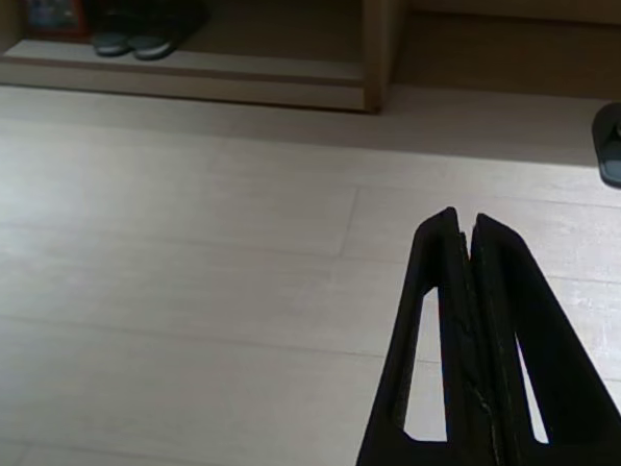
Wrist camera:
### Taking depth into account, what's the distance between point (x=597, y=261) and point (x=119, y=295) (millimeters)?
approximately 751 mm

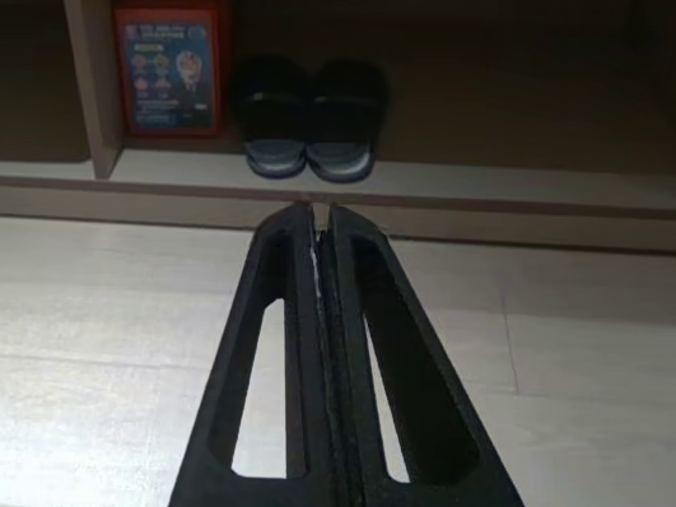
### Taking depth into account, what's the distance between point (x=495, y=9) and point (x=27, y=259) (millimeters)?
approximately 872 mm

